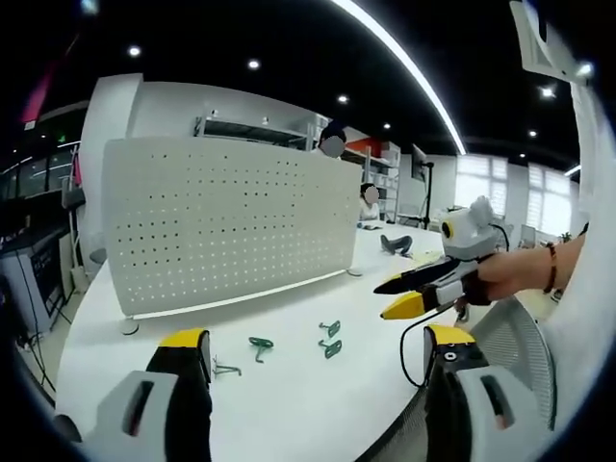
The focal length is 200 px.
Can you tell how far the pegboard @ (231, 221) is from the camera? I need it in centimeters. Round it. 41
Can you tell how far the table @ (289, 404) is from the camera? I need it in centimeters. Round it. 20
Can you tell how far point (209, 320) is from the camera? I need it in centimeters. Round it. 37
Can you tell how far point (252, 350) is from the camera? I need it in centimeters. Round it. 31
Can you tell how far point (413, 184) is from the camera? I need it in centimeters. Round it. 503
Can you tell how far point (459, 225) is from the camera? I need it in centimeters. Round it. 20
